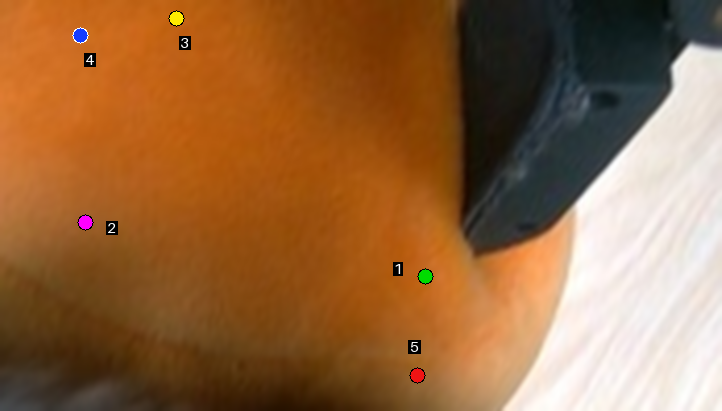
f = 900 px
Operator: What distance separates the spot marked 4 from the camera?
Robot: 7.8 centimetres, roughly.
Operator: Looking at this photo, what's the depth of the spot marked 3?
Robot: Maybe 8.1 centimetres.
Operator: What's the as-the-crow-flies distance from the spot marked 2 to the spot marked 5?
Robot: I get 3.5 centimetres.
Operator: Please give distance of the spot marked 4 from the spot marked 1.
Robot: Approximately 3.9 centimetres.
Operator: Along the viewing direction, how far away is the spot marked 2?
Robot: 7.8 centimetres or so.
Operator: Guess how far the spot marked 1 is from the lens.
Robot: Depth: 8.9 centimetres.
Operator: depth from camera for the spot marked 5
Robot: Approximately 8.8 centimetres.
